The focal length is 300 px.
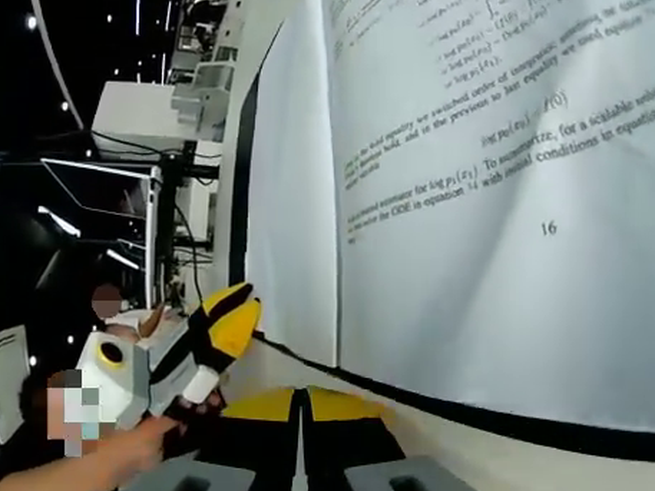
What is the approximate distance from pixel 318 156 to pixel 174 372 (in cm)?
20.3

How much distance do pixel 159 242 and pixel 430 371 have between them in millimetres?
557

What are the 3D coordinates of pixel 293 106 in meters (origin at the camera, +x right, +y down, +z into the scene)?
(-0.020, -0.089, 0.177)

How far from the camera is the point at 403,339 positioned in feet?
0.25

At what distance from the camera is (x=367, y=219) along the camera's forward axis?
9.7cm

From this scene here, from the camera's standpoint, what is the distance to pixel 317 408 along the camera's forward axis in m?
0.09

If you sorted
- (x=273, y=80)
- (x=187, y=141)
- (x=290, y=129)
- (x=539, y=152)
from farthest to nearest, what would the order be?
(x=187, y=141) > (x=273, y=80) > (x=290, y=129) > (x=539, y=152)

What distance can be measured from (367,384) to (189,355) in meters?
0.17

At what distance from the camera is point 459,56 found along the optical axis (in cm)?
6.2

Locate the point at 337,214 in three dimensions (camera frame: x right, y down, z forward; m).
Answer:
(0.004, -0.012, 0.116)

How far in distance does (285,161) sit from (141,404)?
0.22m

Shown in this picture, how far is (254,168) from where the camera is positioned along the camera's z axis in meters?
0.28

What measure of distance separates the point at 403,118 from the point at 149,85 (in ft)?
16.24

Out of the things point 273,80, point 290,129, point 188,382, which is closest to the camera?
point 290,129

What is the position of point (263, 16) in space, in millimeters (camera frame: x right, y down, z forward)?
(-96, -395, 400)

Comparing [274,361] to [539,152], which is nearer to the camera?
[539,152]

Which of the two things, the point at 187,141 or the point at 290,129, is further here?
the point at 187,141

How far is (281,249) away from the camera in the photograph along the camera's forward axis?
0.17 metres

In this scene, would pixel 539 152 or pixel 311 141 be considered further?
pixel 311 141

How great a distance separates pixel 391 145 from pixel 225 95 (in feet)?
11.55

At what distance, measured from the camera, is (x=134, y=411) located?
18.1 cm

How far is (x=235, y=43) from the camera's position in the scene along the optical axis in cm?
225.8

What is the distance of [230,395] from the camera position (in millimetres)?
322
